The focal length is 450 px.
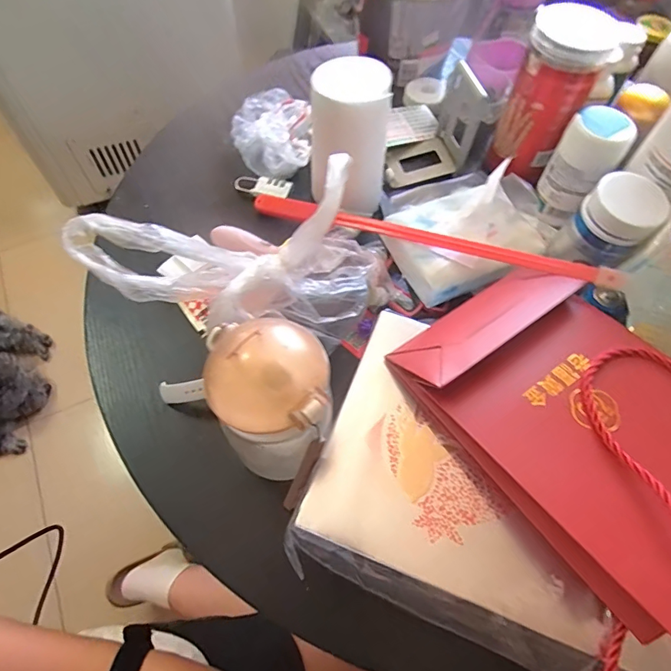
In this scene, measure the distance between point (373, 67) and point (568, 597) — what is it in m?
0.42

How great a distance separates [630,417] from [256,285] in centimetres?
25.9

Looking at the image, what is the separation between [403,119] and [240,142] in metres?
0.20

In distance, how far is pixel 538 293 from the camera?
335 millimetres

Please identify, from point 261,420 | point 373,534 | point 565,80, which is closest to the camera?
point 261,420

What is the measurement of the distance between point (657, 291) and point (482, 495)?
0.20 m

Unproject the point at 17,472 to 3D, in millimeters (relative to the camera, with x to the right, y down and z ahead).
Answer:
(-716, 309, 1004)

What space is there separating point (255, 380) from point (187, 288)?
0.296 ft

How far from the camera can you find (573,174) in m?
0.42

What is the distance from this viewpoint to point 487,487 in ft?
0.95

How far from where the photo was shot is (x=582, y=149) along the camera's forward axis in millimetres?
402

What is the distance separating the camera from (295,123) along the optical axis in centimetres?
50.1

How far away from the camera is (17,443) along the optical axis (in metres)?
1.03

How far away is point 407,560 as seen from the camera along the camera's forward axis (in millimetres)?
270

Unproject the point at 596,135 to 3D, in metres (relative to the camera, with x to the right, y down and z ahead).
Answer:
(0.229, -0.175, 0.392)

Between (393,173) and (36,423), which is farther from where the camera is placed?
(36,423)

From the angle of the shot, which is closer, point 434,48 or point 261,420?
point 261,420

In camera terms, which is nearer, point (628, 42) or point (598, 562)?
point (598, 562)

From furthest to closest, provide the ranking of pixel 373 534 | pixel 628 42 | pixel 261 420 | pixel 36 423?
pixel 36 423 > pixel 628 42 > pixel 373 534 > pixel 261 420

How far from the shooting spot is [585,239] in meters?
0.37

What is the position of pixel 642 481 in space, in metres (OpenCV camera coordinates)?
(0.175, 0.083, 0.254)

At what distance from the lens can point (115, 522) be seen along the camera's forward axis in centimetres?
90.2
